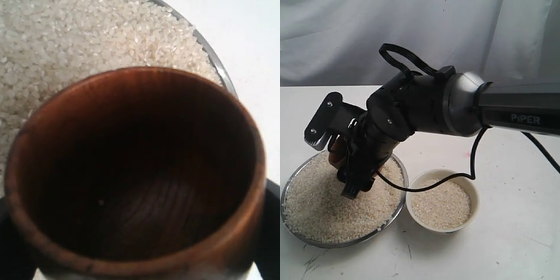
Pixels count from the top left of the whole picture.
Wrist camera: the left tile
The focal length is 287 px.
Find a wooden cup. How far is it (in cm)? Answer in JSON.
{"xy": [137, 175], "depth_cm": 13.2}
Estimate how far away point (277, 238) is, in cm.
8.8
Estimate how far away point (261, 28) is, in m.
0.28
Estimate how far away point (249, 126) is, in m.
0.09
